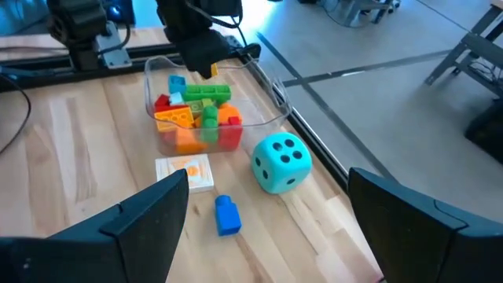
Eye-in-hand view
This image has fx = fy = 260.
Is the blue block @ (228,219) situated to the left of the gripper? Answer yes or no.
Answer:
yes
is the robot hand on the right or left of the light-blue block @ (281,161) in this shot?
Answer:
left
From what you can see on screen, is the blue block @ (228,219) up or down from the light-blue block @ (281,161)?
Answer:
down
